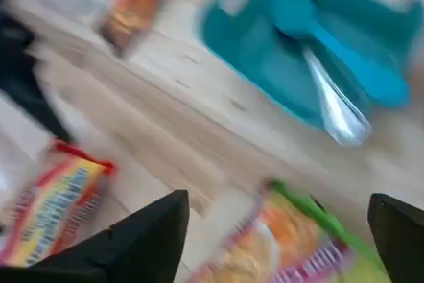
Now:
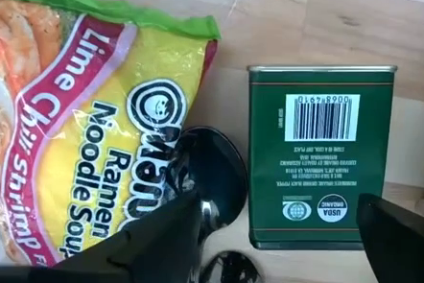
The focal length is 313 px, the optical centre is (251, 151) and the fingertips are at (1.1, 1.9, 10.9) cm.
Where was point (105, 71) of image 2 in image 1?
[332, 274]
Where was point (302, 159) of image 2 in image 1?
out of view
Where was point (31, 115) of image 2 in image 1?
[283, 277]
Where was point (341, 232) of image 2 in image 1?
out of view
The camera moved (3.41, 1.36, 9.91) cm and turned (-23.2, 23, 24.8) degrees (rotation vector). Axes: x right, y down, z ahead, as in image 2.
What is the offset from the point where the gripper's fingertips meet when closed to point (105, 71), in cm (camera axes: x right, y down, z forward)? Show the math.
Match in image 1: (332, 274)
Lens distortion: small
Corrected for the turn = (332, 274) rotated by (23.2, -23, -24.8) degrees = (219, 127)
Parallax in x = 219 - 105 = 114 px
Pixels from centre = 219 - 251 = -32 px
Depth = (focal length × move right - pixels from centre × move ahead) / parallax = (313 × 3.41 - (-32) × 9.91) / 114 = (1067.33 - (-317.12)) / 114 = 1384.45 / 114 = 12.1 cm
Right of the camera = (x - centre x) × depth / focal length = (105 - 251) × 12.1 / 313 = -5.6 cm
Down from the camera = (y - centre y) × depth / focal length = (71 - 151) × 12.1 / 313 = -3.1 cm
From the fingertips = (right, down, depth) - fingertips = (-5.6, -3.1, 12.1) - (1.1, 1.9, 10.9) = (-6.7, -5.0, 1.2) cm
Between the fingers? no
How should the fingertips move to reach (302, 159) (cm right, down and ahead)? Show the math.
Match in image 1: out of view, so can't triangulate
Depth by eye ≈ 13.0 cm
Right of the camera = (x - centre x) × depth / focal length = (302 - 251) × 13.0 / 313 = 2.1 cm
Down from the camera = (y - centre y) × depth / focal length = (159 - 151) × 13.0 / 313 = 0.3 cm
From the fingertips = (right, down, depth) - fingertips = (2.1, 0.3, 13.0) - (1.1, 1.9, 10.9) = (1.0, -1.6, 2.1) cm
Between the fingers? no
